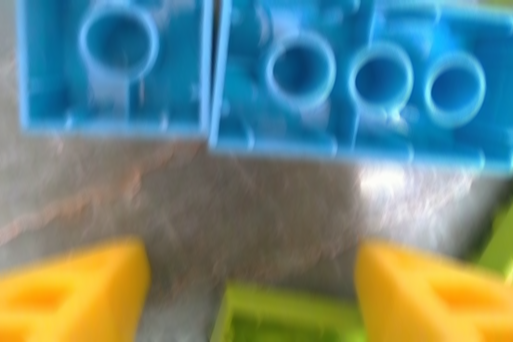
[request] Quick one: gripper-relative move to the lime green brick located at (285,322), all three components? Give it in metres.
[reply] Right by 0.009 m, down by 0.012 m and back by 0.009 m
